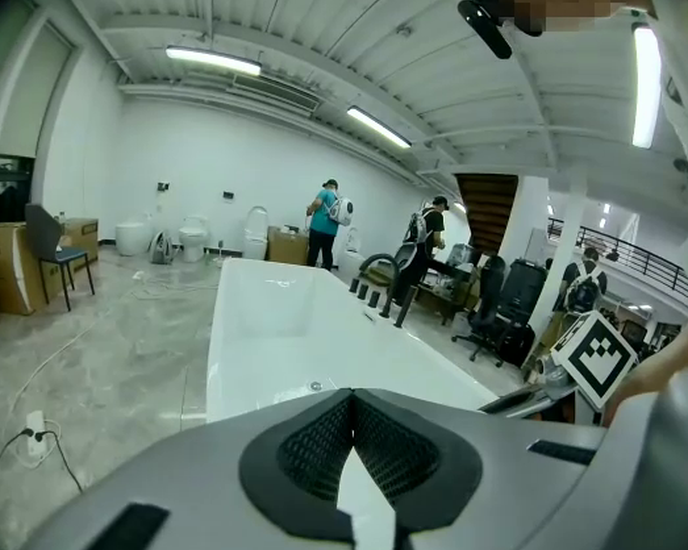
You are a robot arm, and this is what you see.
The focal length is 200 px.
distance camera to the tub at pixel 280,341 (metres): 1.20
point 415,333 vs point 351,182 closest: point 415,333
more remote of point 266,126 and point 504,138: point 266,126
measured depth of point 483,307 (metres): 1.80
measured depth of point 463,362 (metres): 1.72
estimated depth of point 446,149 (metres): 2.80
